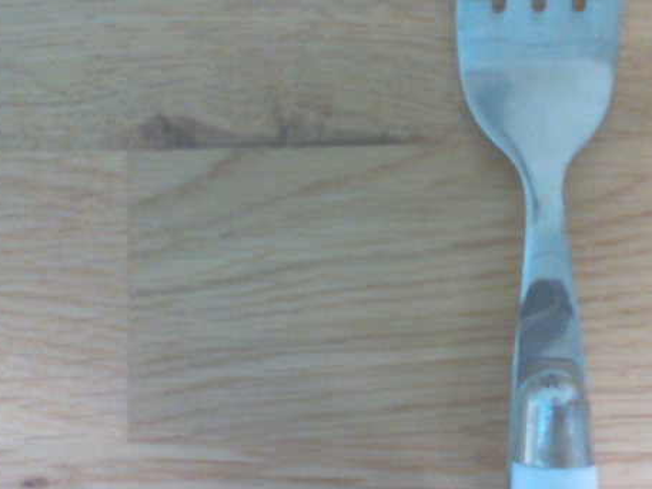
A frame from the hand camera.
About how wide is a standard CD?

About 12 centimetres

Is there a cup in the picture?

No, there is no cup in view.

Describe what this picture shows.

A metal fork with a white handle lies on a light wooden surface, with its tips and the end of its handle out of view.

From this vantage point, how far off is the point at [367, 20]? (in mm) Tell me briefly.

152mm.

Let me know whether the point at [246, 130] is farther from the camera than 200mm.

nope

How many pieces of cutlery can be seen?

Just one

